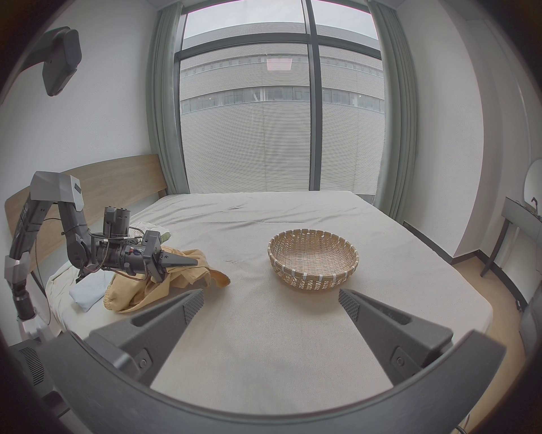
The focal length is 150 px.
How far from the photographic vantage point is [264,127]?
1.30 metres

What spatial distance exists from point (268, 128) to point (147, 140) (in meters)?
1.29

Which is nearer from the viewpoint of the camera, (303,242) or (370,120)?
(303,242)

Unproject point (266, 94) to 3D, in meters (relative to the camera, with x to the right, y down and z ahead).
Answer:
(-0.036, -1.191, 1.171)

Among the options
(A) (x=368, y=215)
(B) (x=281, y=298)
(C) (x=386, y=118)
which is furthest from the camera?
(C) (x=386, y=118)

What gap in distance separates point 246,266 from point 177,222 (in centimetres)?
60.7

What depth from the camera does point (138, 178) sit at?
101.8 centimetres

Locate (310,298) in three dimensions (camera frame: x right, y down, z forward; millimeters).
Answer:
(104, 210, 344)

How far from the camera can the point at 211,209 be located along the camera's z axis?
986 mm

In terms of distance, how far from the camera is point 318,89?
3.361 ft

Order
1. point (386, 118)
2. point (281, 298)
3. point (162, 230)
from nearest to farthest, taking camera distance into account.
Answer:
point (281, 298), point (162, 230), point (386, 118)

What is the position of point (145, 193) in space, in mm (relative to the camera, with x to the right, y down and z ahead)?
(-1170, -220, 1108)

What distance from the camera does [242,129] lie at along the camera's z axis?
130.8 centimetres

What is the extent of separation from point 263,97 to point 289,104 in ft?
0.88

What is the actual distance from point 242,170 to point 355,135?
1.19 metres

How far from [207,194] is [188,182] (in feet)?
1.18

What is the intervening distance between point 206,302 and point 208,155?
1458 millimetres

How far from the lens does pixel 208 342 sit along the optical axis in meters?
0.24

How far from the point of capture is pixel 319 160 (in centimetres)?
130.0

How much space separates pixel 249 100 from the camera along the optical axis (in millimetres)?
1196

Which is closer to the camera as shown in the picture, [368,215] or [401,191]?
[368,215]

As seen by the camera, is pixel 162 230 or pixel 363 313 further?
pixel 162 230

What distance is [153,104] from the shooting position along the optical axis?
100.3 cm
